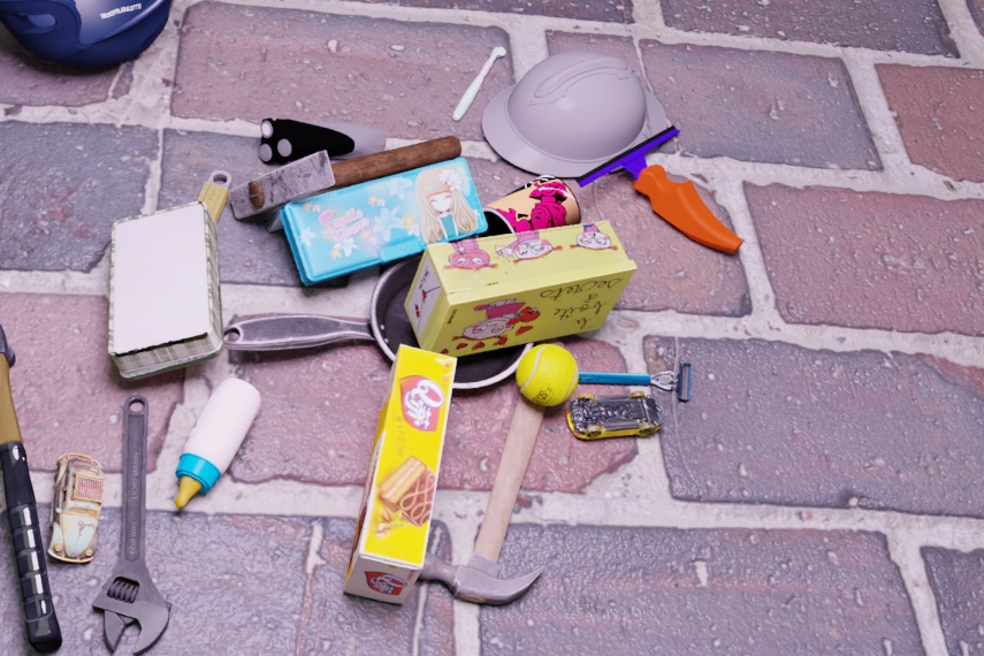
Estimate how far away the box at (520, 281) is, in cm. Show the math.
Endpoints: (405, 307), (636, 271)
Actual size: about 25.0 cm
Size in the image = sqrt((636 - 405)^2 + (307 - 271)^2) = 234 px
Focal length: about 1060 px
Depth = focal length * actual size / size in the image = 1060 * 25.0 / 234 = 113.2 cm
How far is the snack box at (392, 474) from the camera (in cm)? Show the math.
Endpoints: (431, 351), (377, 601)
Actual size: about 25.1 cm
Size in the image = sqrt((431 - 377)^2 + (601 - 351)^2) = 256 px
Depth = focal length * actual size / size in the image = 1060 * 25.1 / 256 = 103.9 cm
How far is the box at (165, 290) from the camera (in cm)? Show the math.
Endpoints: (165, 210), (165, 371)
Actual size: about 17.4 cm
Size in the image = 371 - 210 = 161 px
Depth = focal length * actual size / size in the image = 1060 * 17.4 / 161 = 114.6 cm
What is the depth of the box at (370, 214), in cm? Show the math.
Endpoints: (288, 247), (476, 191)
Actual size: about 23.0 cm
Size in the image = sqrt((476 - 288)^2 + (247 - 191)^2) = 196 px
Depth = focal length * actual size / size in the image = 1060 * 23.0 / 196 = 124.4 cm
